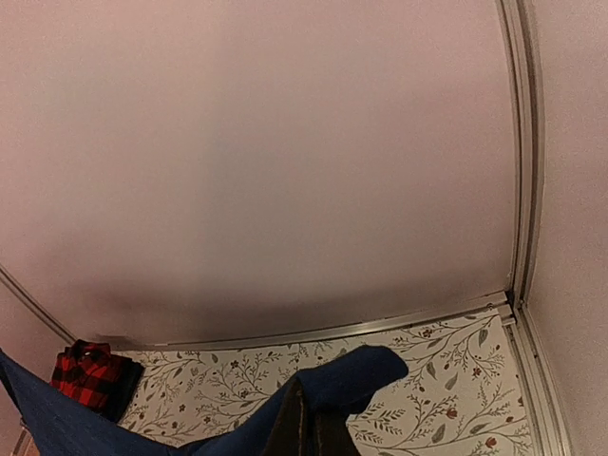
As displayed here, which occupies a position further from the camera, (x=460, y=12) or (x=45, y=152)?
(x=45, y=152)

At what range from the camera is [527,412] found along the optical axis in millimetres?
321

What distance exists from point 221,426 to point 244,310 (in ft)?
0.730

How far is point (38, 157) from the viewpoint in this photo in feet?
1.318

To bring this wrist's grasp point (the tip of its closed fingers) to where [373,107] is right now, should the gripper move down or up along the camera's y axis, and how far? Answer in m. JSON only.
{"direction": "up", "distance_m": 0.181}

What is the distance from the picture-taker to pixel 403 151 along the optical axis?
36.0 cm

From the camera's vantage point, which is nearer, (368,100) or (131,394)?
(368,100)

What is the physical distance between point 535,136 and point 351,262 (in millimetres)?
309

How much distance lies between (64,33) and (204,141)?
25.0 centimetres

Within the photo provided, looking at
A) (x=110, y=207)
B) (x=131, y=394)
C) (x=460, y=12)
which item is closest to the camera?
(x=460, y=12)

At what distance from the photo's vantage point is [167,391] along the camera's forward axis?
0.588 meters

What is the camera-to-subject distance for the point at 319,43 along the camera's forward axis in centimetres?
29.2

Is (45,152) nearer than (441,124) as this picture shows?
No

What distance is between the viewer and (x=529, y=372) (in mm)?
372

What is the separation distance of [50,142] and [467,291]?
72.4cm

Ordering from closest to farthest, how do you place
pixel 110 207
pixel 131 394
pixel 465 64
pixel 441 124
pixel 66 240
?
1. pixel 465 64
2. pixel 441 124
3. pixel 110 207
4. pixel 66 240
5. pixel 131 394

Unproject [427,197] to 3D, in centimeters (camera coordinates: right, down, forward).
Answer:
(15.5, -3.7, 39.4)

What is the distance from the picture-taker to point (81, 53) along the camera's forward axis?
0.300m

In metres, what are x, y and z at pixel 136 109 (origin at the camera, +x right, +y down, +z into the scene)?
(-0.212, -0.146, 0.350)

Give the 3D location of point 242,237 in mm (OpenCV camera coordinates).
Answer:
(-91, 17, 465)

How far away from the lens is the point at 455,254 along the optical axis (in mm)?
450

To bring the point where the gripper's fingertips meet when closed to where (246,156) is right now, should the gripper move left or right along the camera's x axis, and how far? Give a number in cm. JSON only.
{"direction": "left", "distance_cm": 7.3}

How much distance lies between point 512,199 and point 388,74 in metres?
0.244

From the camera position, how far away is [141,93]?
1.101ft

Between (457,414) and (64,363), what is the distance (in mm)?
907

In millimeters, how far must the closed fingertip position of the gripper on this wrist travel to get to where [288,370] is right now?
493

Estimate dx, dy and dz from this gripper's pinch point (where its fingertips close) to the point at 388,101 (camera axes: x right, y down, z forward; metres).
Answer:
(0.087, -0.187, 0.231)
